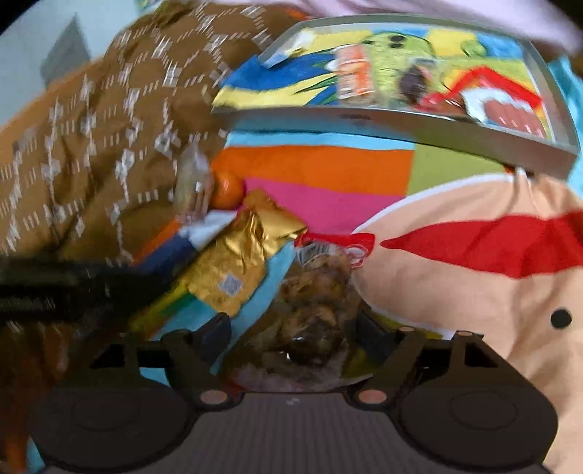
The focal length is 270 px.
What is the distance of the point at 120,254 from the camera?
0.215 metres

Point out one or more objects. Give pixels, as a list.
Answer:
- clear cookie bag (313, 291)

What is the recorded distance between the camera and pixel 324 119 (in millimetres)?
210

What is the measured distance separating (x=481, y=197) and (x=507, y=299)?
0.078m

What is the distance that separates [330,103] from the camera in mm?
246

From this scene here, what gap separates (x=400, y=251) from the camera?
0.585 feet

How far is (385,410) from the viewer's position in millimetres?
52

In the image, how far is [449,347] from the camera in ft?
0.252

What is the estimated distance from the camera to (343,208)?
208 millimetres

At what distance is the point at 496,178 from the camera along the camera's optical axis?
0.158m

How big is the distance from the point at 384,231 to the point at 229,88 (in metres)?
0.243

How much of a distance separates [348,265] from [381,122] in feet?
0.381

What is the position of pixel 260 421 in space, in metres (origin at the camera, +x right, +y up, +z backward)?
(-0.007, -0.035, -0.048)

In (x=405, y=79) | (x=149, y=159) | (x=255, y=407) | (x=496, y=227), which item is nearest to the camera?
(x=255, y=407)

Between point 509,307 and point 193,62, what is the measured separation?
421mm

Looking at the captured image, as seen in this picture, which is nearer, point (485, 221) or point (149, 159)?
point (485, 221)

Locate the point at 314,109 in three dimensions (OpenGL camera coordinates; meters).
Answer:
(0.017, 0.120, -0.204)

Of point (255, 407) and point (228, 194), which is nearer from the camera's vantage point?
point (255, 407)
